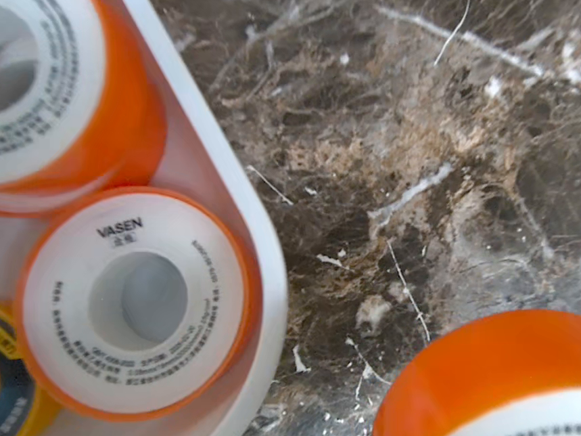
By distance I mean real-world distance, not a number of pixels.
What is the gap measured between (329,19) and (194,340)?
0.440 feet

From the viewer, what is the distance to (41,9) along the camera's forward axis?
0.518 feet

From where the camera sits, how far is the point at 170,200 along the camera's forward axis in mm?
175

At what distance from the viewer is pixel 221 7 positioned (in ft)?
0.693

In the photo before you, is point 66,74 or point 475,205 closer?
point 66,74

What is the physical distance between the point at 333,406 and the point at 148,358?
0.070m

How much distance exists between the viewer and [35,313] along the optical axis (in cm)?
17.5

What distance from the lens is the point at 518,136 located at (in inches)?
7.43

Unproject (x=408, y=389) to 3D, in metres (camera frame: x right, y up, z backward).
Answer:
(0.023, -0.031, -0.085)

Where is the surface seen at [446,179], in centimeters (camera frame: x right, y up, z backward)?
(6.8, 1.6, -19.0)

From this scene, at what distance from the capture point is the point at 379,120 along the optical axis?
197 millimetres

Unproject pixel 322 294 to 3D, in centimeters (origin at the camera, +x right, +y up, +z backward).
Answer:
(1.4, -3.0, -19.1)

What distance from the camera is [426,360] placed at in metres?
0.087

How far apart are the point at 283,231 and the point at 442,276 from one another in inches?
2.72

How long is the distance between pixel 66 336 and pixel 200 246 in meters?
0.048

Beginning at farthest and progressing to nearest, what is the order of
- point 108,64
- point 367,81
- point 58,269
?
point 367,81, point 58,269, point 108,64

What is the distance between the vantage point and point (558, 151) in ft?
0.609

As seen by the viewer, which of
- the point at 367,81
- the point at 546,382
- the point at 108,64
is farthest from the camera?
the point at 367,81

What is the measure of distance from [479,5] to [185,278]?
0.166 meters

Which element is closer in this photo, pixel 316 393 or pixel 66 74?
pixel 66 74

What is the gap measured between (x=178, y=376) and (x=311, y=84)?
0.118 metres

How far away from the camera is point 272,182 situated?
19.9 centimetres

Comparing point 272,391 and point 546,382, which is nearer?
point 546,382
